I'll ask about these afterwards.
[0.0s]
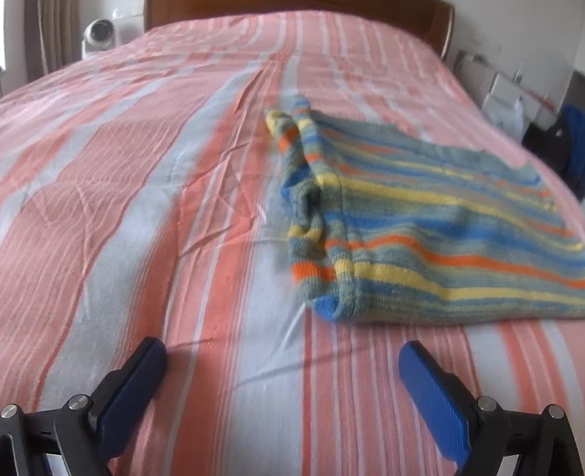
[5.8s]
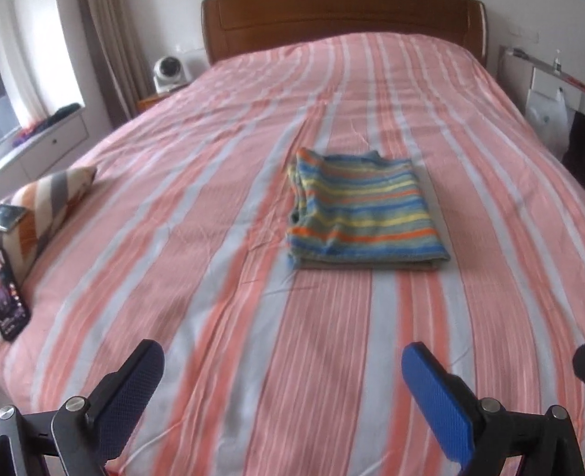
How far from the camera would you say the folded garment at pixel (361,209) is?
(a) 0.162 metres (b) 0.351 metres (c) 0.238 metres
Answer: (b) 0.351 metres
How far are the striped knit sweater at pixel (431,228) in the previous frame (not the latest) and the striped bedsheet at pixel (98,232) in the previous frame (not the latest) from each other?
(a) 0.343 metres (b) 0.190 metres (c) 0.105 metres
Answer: (b) 0.190 metres
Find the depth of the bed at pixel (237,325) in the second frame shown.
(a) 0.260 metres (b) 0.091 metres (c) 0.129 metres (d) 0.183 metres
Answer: (a) 0.260 metres
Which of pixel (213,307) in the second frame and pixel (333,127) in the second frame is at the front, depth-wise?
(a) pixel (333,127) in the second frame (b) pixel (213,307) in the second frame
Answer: (b) pixel (213,307) in the second frame
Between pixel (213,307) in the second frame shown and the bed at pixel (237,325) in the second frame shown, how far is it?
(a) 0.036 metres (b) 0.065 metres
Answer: (a) 0.036 metres
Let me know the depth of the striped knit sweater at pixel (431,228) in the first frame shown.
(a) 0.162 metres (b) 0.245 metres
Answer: (a) 0.162 metres
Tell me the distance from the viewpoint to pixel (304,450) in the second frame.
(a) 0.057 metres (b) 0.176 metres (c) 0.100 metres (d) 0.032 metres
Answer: (b) 0.176 metres
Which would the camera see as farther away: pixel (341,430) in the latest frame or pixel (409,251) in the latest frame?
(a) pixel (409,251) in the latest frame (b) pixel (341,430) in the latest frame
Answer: (a) pixel (409,251) in the latest frame
